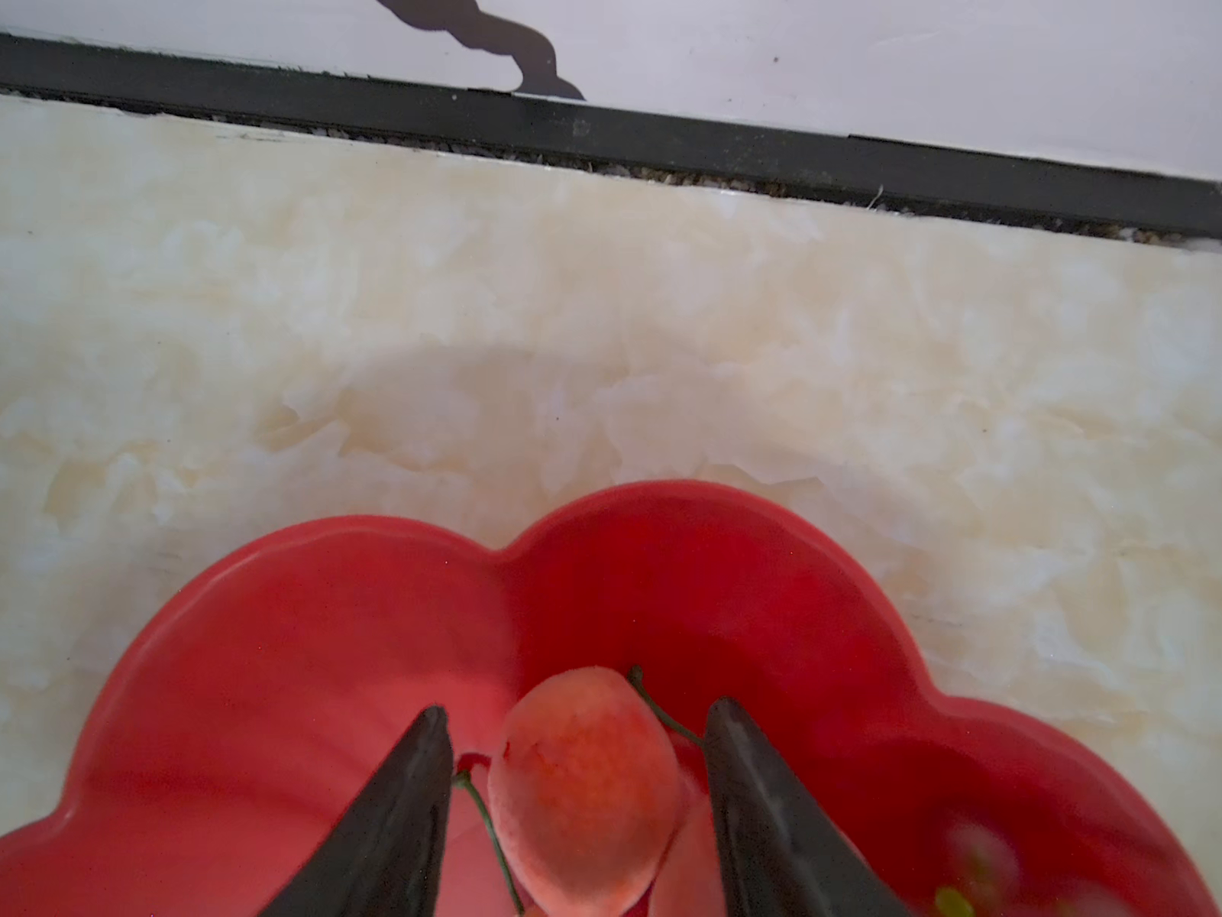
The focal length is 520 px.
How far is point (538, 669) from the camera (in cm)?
12.3
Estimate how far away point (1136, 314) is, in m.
0.166
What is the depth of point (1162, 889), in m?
0.090
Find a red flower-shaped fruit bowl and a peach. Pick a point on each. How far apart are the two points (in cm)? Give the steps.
Red flower-shaped fruit bowl: at (361, 619), depth ~ 10.4 cm
Peach: at (585, 788), depth ~ 10.2 cm
Gap in the image plane ~ 5.5 cm
Depth gap = 10.4 - 10.2 = 0.2 cm
Distance = sqrt(gap in the image plane**2 + depth gap**2) = sqrt(5.5**2 + 0.2**2) = 5.5 cm
